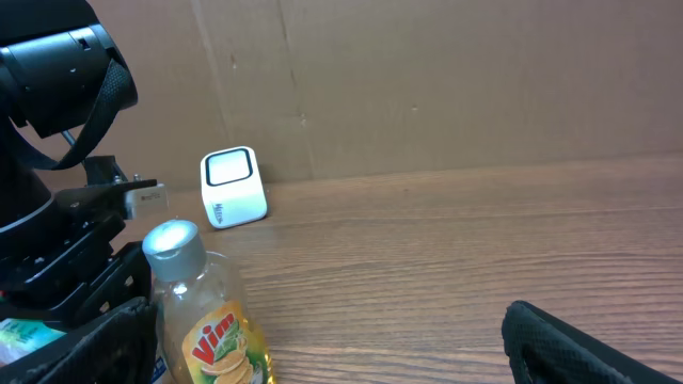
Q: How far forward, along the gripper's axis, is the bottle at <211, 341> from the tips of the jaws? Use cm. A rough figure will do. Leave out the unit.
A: 8
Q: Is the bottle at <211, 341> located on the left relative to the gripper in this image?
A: yep
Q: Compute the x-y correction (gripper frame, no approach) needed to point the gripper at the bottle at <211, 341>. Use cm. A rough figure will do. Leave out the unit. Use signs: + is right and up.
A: (-8, -10)
